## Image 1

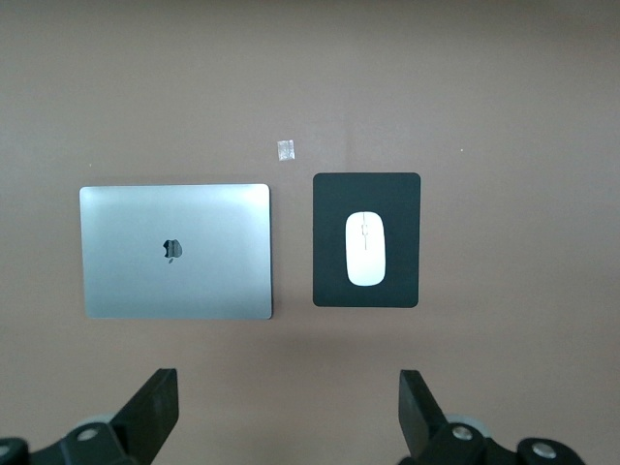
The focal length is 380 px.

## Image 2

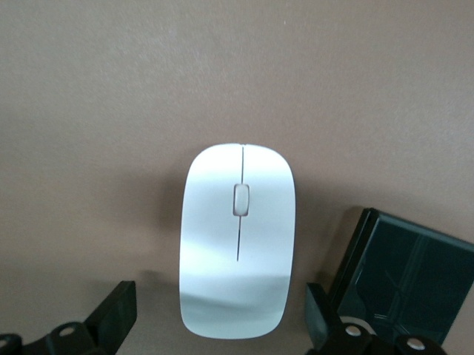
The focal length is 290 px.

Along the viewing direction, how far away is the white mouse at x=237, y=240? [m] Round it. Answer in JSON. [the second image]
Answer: {"estimate_m": 0.14}
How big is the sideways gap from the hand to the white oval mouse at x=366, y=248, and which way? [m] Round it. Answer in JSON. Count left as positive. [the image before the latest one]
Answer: {"left_m": -0.09}
